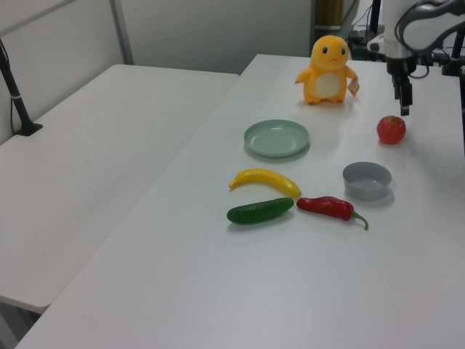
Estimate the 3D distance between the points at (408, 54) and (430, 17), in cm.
17.8
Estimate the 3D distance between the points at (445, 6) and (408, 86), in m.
0.256
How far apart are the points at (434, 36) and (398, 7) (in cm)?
14.1
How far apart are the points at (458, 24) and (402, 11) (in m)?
0.162
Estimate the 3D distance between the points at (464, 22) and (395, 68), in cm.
24.9
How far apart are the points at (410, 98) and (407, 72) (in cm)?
6.9
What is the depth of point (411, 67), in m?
1.159
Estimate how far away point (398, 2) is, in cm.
105.1
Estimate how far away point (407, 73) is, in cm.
116.5
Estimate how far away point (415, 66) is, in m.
1.169
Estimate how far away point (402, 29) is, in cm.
100.5
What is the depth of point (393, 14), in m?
1.073
